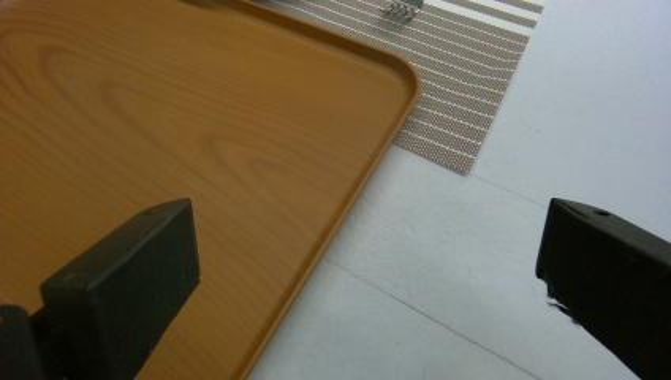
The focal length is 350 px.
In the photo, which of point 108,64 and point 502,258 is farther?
point 108,64

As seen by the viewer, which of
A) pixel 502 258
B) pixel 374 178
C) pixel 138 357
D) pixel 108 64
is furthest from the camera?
pixel 108 64

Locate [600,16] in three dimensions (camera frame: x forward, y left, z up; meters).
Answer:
(0.287, -0.223, 0.145)

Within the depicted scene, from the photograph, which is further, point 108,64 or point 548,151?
point 108,64

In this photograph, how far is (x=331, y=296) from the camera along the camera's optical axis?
17.9 centimetres

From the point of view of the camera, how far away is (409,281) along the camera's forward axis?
0.183 meters

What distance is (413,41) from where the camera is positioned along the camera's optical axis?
10.74 inches

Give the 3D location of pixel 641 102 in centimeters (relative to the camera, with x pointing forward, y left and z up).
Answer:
(24.1, -21.6, 6.2)

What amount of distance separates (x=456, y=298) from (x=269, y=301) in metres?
0.097

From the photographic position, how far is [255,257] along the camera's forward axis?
0.187m

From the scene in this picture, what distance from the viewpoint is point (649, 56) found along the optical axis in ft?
0.862

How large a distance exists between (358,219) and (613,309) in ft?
0.449

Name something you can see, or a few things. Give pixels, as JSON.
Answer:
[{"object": "fork tines", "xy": [401, 8]}]

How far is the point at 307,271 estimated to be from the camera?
0.565 feet

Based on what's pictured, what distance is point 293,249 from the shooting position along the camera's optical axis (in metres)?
0.189

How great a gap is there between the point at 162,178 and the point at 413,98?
0.552ft

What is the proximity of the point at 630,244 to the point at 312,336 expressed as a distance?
13.9cm

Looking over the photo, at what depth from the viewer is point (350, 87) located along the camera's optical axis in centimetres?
24.5
